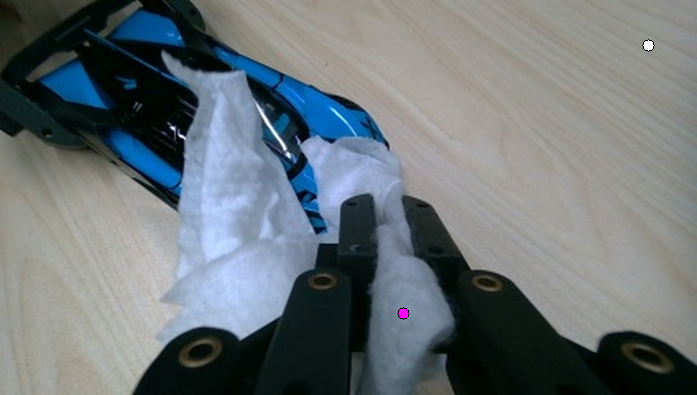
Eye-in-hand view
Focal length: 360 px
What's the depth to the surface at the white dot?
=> Around 175 mm.
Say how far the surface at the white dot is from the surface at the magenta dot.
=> Best guess: 201 mm.
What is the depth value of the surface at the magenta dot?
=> I'd say 65 mm.
